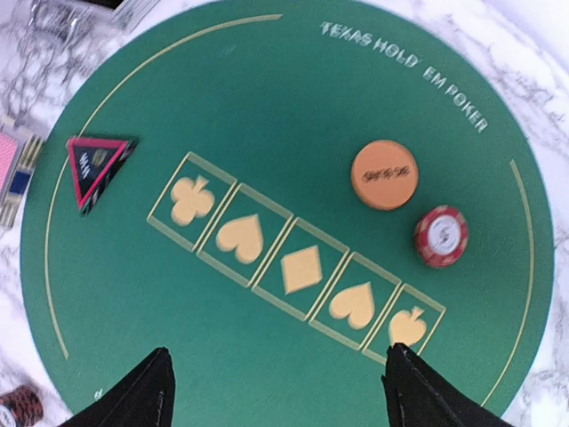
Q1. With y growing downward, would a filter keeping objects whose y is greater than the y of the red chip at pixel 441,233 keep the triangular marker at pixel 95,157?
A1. no

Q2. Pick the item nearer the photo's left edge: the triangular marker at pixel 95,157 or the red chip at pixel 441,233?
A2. the triangular marker

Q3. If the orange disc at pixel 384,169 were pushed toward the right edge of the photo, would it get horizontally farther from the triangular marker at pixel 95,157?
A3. yes

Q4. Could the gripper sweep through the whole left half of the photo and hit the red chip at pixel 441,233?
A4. no

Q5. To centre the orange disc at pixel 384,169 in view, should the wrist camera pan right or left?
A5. right

